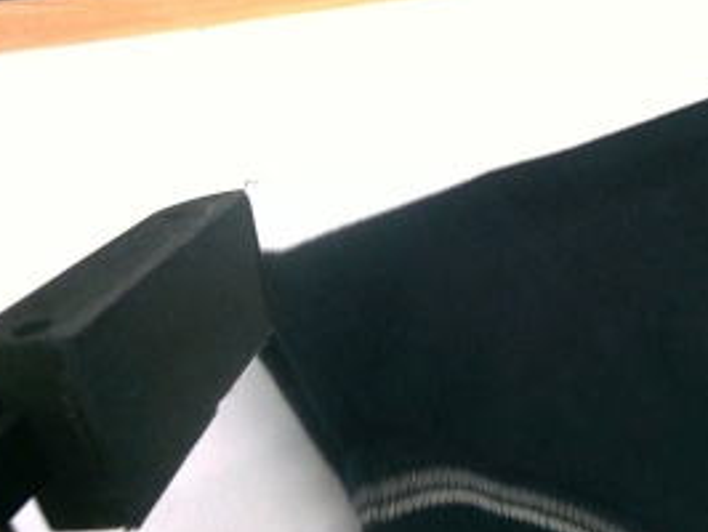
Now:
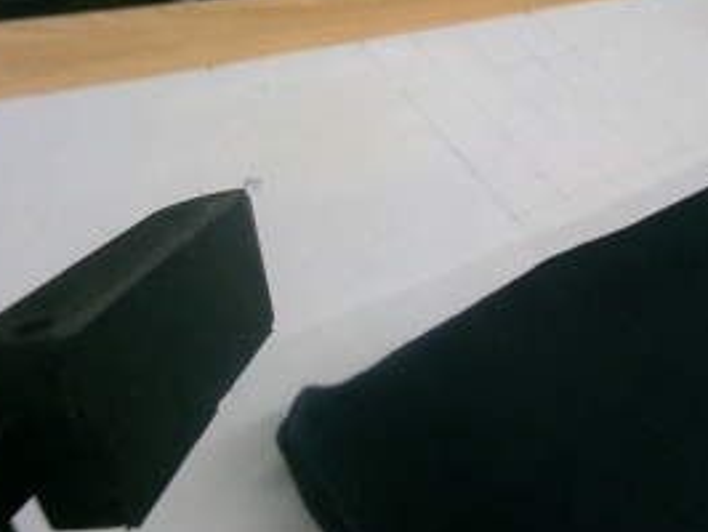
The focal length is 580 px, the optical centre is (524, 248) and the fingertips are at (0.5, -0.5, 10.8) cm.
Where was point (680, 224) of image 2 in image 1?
[614, 150]
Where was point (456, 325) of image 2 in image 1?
[400, 217]
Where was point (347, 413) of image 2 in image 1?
[302, 288]
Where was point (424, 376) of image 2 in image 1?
[368, 254]
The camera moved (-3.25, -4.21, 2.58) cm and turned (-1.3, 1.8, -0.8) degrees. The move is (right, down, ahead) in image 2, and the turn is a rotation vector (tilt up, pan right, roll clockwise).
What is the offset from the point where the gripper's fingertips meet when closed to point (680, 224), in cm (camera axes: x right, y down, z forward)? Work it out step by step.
Match in image 1: (614, 150)
Lens distortion: small
Corrected for the turn = (614, 150) rotated by (1.3, -1.8, 0.8) degrees = (597, 138)
Disparity in y = 138 − 224 = -86 px
Pixels from centre = 138 − 248 = -110 px
Depth = (focal length × move down − pixels from centre × move ahead) ÷ disparity = (580 × (-4.21) − (-110) × 2.58) ÷ (-86) = (-2441.8 − (-283.8)) ÷ (-86) = -2158 ÷ (-86) = 25.1 cm
Right of the camera = (x − centre x) × depth ÷ focal length = (680 − 524) × 25.1 ÷ 580 = 6.8 cm
Down from the camera = (y − centre y) × depth ÷ focal length = (224 − 248) × 25.1 ÷ 580 = -1.0 cm
Offset = (right, down, depth) − fingertips = (6.8, -1.0, 25.1) − (0.5, -0.5, 10.8) = (6.3, -0.5, 14.3) cm
Between the fingers? no
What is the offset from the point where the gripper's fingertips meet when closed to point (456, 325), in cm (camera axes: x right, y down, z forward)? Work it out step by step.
Match in image 1: (400, 217)
Lens distortion: small
Corrected for the turn = (400, 217) rotated by (1.3, -1.8, 0.8) degrees = (381, 202)
Disparity in y = 202 − 325 = -123 px
Pixels from centre = 202 − 248 = -46 px
Depth = (focal length × move down − pixels from centre × move ahead) ÷ disparity = (580 × (-4.21) − (-46) × 2.58) ÷ (-123) = (-2441.8 − (-118.68)) ÷ (-123) = -2323.12 ÷ (-123) = 18.9 cm
Right of the camera = (x − centre x) × depth ÷ focal length = (456 − 524) × 18.9 ÷ 580 = -2.2 cm
Down from the camera = (y − centre y) × depth ÷ focal length = (325 − 248) × 18.9 ÷ 580 = 2.5 cm
Offset = (right, down, depth) − fingertips = (-2.2, 2.5, 18.9) − (0.5, -0.5, 10.8) = (-2.7, 3.0, 8.1) cm
Between the fingers? no
